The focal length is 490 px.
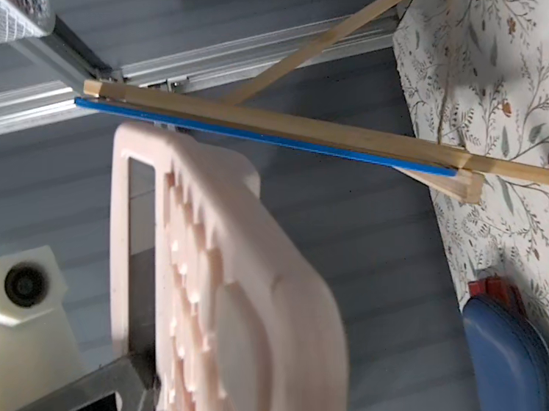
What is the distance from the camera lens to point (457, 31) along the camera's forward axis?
19.85 inches

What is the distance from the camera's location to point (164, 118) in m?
0.365

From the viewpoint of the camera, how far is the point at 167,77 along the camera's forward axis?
0.744m

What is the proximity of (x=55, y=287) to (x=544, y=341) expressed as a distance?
44.1 cm

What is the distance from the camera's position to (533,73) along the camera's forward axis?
38.7 cm

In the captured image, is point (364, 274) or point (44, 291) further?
point (364, 274)

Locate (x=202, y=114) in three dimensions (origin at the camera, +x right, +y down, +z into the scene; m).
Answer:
(-0.052, -0.064, 0.364)

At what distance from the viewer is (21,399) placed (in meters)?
0.247

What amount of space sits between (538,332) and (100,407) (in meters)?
0.426

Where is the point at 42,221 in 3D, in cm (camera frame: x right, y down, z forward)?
(-33.9, 1.8, 75.8)

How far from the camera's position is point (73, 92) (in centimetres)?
74.2

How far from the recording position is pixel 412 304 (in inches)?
29.30

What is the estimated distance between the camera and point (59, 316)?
270 millimetres

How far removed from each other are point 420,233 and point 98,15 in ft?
1.714

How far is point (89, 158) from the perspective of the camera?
0.761 meters

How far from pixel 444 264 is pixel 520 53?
1.328 feet

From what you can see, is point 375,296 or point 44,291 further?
point 375,296

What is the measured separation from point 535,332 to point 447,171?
202 mm

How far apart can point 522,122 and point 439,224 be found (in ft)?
0.996

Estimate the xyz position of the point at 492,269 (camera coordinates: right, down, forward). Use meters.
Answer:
(0.254, 0.067, 0.567)
